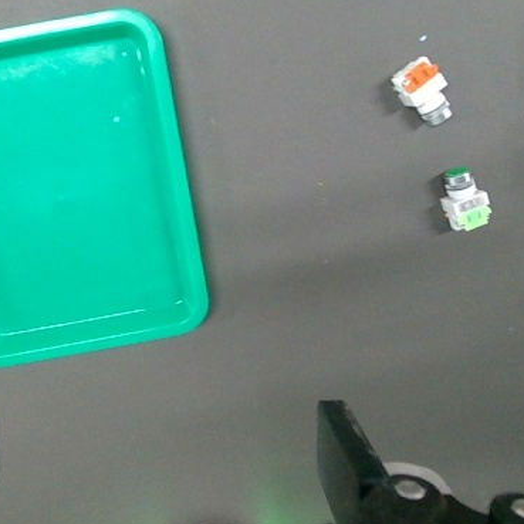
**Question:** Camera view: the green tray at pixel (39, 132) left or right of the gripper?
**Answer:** left

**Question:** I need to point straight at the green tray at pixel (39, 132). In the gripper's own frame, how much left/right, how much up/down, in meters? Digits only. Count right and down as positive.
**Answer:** [-0.146, -0.126]

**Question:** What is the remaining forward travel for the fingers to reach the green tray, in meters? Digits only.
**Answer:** 0.403

